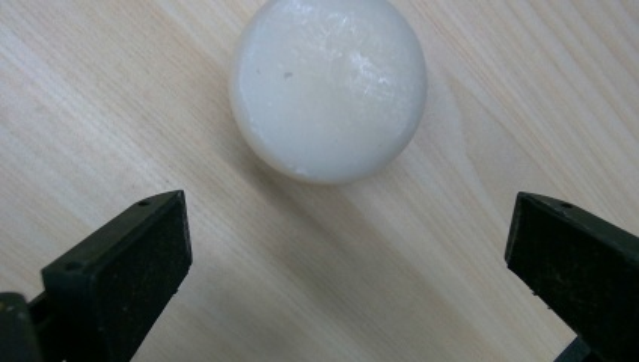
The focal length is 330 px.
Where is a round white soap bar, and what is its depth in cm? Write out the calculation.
Pixel: (329, 74)
Edge pixels: (229, 92), (425, 92)
Size in the image = 425 - 229 = 196 px
Real size ≈ 6.2 cm
Distance = focal length × real size / size in the image = 330 × 6.2 / 196 = 10.4 cm
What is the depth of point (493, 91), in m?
0.148
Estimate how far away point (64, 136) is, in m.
0.125
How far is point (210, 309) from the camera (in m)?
0.140
